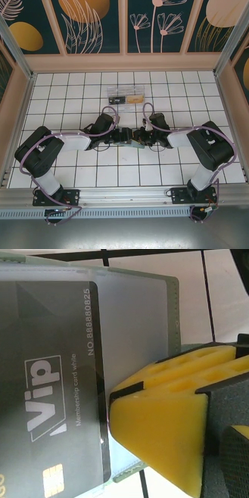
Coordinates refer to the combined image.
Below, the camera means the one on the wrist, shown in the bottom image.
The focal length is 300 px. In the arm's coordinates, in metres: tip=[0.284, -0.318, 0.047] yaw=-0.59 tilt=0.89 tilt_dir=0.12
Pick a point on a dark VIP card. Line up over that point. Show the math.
Dark VIP card: pixel (33, 397)
Spot straight below the gripper: (44, 423)
Error right in the image ≈ -0.005 m
Error up in the image ≈ 0.010 m
Image right, in the arm's axes = (cos(yaw), sin(yaw)) = (cos(-0.59), sin(-0.59)) = (0.831, -0.556)
Image up, in the arm's axes = (-sin(yaw), cos(yaw)) = (0.556, 0.831)
Move = error right × image right + error up × image up = -0.005 × (0.831, -0.556) + 0.010 × (0.556, 0.831) = (0.001, 0.011) m
New position = tip + move = (0.284, -0.318) + (0.001, 0.011) = (0.285, -0.307) m
Length of the move = √(0.001² + 0.011²) = 0.011 m
Lined up before the move (within 0.02 m)? 0.011 < 0.02, so yes
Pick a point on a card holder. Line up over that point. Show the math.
Card holder: pixel (146, 321)
Spot straight below the gripper: (44, 423)
Error right in the image ≈ 0.063 m
Error up in the image ≈ 0.042 m
Image right, in the arm's axes = (cos(yaw), sin(yaw)) = (cos(-0.59), sin(-0.59)) = (0.831, -0.556)
Image up, in the arm's axes = (-sin(yaw), cos(yaw)) = (0.556, 0.831)
Move = error right × image right + error up × image up = 0.063 × (0.831, -0.556) + 0.042 × (0.556, 0.831) = (0.076, 0.000) m
New position = tip + move = (0.284, -0.318) + (0.076, 0.000) = (0.360, -0.318) m
Length of the move = √(0.076² + 0.000²) = 0.076 m
Lined up before the move (within 0.02 m)? 0.076 ≥ 0.02, so no
